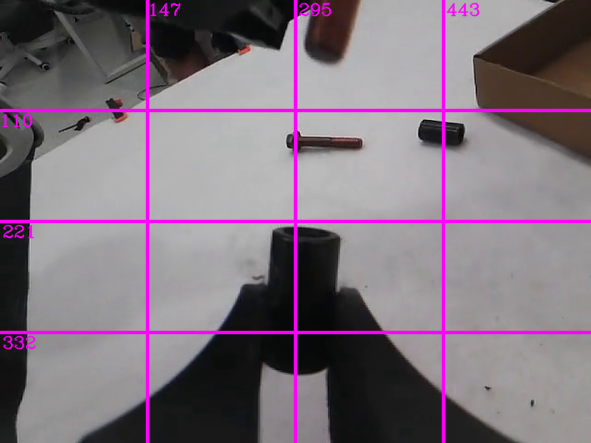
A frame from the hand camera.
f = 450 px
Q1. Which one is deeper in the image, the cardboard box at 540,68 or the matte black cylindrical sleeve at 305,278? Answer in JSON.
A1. {"result": "cardboard box"}

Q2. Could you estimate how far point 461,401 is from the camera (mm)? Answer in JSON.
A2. {"result_mm": 238}

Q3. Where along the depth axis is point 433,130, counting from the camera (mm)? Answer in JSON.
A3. {"result_mm": 366}

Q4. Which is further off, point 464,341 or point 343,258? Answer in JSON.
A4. {"result": "point 343,258"}

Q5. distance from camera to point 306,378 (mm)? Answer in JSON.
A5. {"result_mm": 277}

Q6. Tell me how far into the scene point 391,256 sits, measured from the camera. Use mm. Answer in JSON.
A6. {"result_mm": 312}

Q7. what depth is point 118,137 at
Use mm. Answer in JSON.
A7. {"result_mm": 570}

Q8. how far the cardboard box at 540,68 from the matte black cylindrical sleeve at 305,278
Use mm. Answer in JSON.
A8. {"result_mm": 373}

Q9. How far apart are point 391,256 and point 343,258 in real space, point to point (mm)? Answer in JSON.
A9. {"result_mm": 35}

